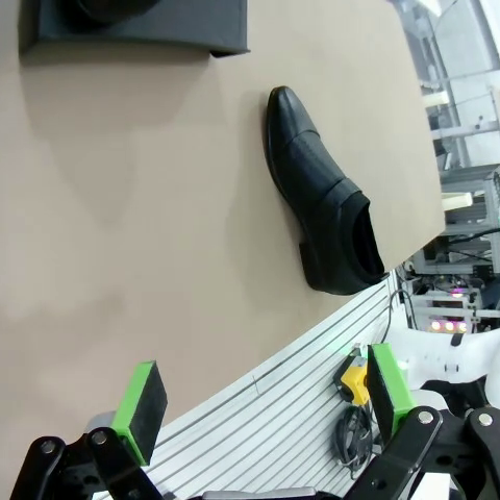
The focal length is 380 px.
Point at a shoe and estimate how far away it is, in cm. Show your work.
Position in the image: (343, 265)
Endpoints: (285, 87), (355, 292)
Size in the image = sqrt((355 - 285)^2 + (292 - 87)^2) = 217 px
Real size ≈ 26.6 cm
Distance = focal length * real size / size in the image = 380 * 26.6 / 217 = 46.6 cm
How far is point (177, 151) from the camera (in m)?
0.37
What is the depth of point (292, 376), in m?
0.68
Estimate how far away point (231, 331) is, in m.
0.41
